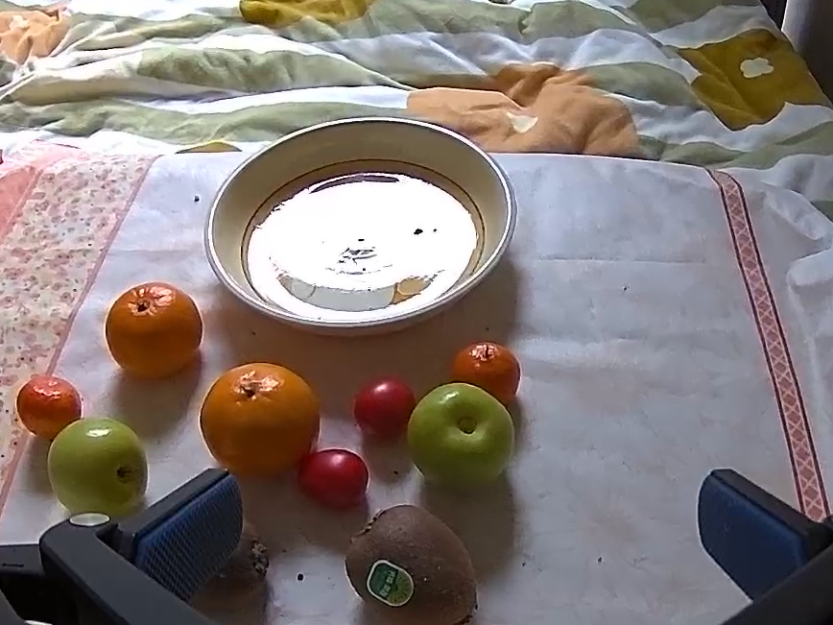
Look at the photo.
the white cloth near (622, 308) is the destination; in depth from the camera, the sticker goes farther
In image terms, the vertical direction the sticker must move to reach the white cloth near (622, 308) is up.
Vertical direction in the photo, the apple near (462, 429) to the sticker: down.
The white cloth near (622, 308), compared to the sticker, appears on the right side in the image.
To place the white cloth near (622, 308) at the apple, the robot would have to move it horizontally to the left in the image.
